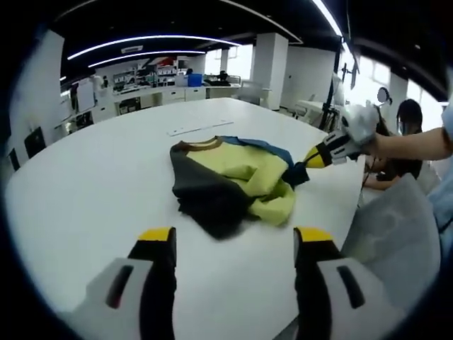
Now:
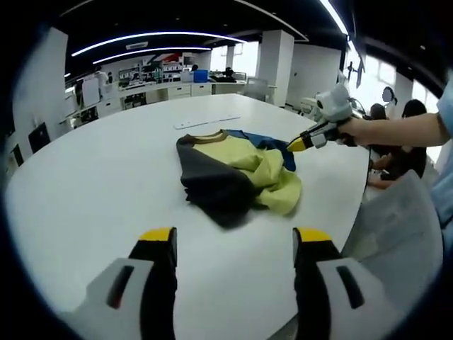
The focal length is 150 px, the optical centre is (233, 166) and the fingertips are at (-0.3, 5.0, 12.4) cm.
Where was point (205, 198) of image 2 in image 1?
[198, 209]
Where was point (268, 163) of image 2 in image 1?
[262, 173]
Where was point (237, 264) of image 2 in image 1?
[230, 275]
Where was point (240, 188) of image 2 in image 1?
[232, 199]
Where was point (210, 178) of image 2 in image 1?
[203, 188]
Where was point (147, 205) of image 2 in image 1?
[141, 214]
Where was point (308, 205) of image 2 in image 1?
[302, 215]
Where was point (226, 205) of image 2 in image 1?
[219, 215]
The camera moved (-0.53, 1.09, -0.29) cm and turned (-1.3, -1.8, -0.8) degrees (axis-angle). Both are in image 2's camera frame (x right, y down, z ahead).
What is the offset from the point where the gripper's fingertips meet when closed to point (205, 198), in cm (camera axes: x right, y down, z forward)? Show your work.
Same point in image 1: (198, 209)
Lens distortion: small
Corrected for the turn = (198, 209) rotated by (1.3, 1.8, 0.8) degrees = (203, 205)
Shift in y = 205 - 198 = 7 px, too small to triangulate
Estimated depth ≈ 23.3 cm
Right of the camera ≈ -4.4 cm
Down from the camera ≈ 5.2 cm
Offset = (right, down, depth) - fingertips = (-4.4, 5.2, 23.3) - (-0.3, 5.0, 12.4) = (-4.1, 0.2, 10.9) cm
Between the fingers? no
